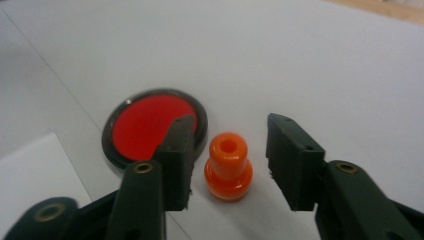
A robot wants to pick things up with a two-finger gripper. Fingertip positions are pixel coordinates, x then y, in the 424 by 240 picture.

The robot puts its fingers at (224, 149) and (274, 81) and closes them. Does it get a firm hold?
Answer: No

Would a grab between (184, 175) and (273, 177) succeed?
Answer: Yes

